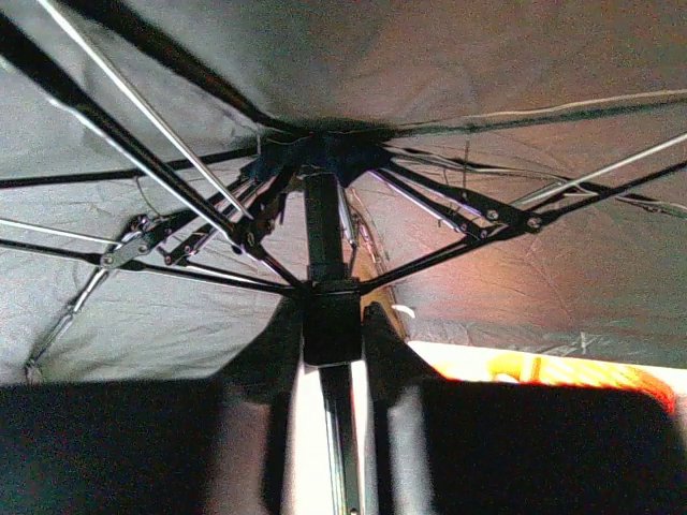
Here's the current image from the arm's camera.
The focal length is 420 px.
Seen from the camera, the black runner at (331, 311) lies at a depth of 0.123 m.
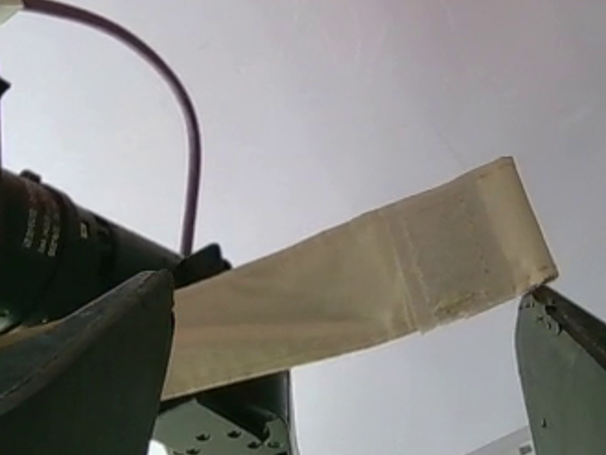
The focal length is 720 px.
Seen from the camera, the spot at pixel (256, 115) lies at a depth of 0.752 m.
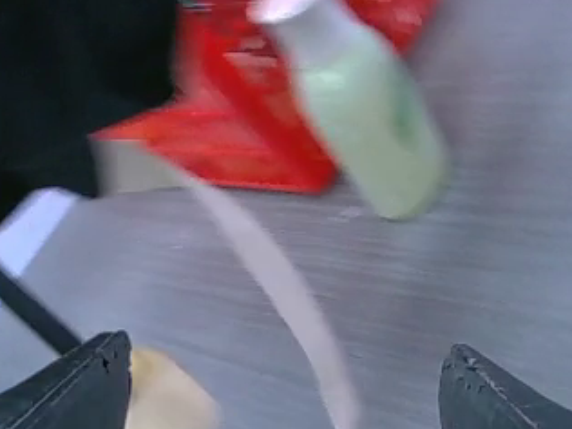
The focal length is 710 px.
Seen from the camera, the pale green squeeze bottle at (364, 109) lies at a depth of 0.463 m.
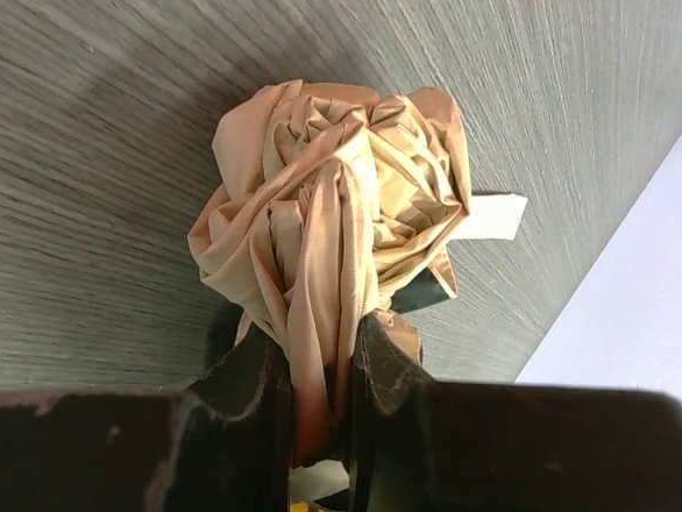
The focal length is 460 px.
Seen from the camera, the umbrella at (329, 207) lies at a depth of 0.101 m.
